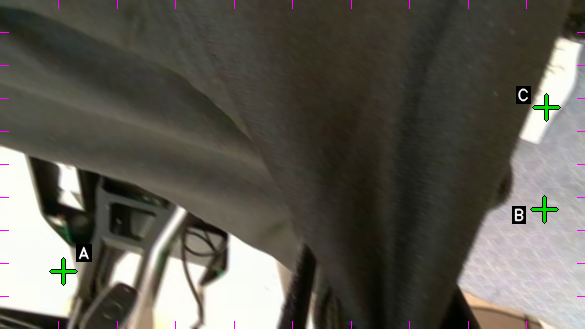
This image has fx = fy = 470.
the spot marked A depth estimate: 846 millimetres
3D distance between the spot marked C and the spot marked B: 43 millimetres
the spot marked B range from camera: 176 millimetres
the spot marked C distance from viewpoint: 158 millimetres
